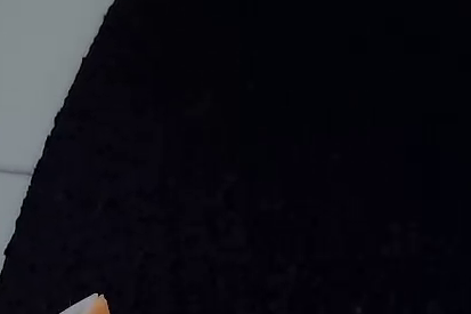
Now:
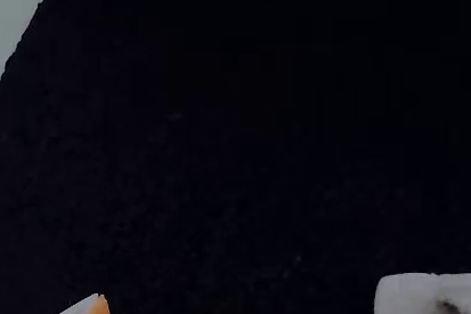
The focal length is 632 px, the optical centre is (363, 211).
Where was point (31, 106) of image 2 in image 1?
[84, 163]
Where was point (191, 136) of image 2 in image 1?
[248, 193]
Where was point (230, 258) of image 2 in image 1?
[294, 312]
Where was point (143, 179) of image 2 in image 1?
[204, 237]
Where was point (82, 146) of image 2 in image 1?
[141, 204]
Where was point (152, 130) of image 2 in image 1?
[209, 188]
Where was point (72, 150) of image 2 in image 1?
[130, 207]
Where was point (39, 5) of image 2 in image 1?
[83, 57]
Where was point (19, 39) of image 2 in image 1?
[66, 93]
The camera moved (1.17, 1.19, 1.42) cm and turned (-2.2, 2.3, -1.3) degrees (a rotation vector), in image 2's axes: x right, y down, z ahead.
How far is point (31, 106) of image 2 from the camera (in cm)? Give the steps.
In image 1: (84, 163)
Lens distortion: too large to triangulate
Depth ~ 24.0 cm
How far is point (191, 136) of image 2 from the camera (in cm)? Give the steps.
In image 1: (248, 193)
Lens distortion: too large to triangulate
Depth ~ 25.1 cm
